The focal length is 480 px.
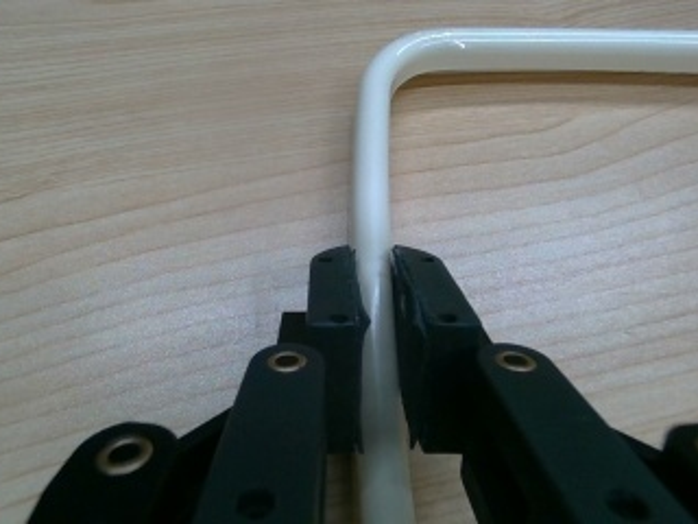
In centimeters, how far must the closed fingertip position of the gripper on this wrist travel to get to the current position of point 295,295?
1.7

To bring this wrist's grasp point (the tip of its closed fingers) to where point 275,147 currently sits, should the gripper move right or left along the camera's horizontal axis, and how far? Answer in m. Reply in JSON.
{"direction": "left", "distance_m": 0.026}

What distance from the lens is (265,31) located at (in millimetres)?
167

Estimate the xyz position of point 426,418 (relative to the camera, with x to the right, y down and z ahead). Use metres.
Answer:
(0.012, 0.025, 0.077)

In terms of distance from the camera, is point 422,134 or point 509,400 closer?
point 509,400

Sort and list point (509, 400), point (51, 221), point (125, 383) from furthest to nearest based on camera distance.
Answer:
point (51, 221)
point (125, 383)
point (509, 400)

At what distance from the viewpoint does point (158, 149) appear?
0.14 meters

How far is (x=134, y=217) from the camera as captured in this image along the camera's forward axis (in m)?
0.12

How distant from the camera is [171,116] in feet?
0.47

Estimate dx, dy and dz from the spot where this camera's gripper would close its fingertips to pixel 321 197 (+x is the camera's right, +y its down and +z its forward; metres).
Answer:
(-0.012, -0.025, 0.017)

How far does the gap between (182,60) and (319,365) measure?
132 mm

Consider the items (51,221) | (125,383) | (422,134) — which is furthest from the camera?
(422,134)

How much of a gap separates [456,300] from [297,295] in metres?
0.05

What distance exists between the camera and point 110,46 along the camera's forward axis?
0.16 meters

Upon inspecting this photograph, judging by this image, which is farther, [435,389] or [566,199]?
[566,199]

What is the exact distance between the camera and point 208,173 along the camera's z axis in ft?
0.44

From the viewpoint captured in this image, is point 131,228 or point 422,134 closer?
point 131,228

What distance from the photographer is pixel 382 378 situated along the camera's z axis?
8.7 centimetres

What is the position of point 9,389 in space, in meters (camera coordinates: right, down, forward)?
(-0.076, 0.029, 0.101)

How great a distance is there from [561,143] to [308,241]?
0.272 feet

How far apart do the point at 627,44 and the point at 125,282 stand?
0.17m

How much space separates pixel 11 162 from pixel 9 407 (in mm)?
74

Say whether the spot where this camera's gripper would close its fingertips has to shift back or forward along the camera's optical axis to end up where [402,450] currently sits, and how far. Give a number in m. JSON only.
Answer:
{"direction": "back", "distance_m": 0.033}

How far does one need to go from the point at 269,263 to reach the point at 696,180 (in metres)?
0.12

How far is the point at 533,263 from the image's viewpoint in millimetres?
123

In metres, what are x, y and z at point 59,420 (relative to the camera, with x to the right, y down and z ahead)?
(-0.062, 0.034, 0.099)

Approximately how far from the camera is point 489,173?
0.14 m
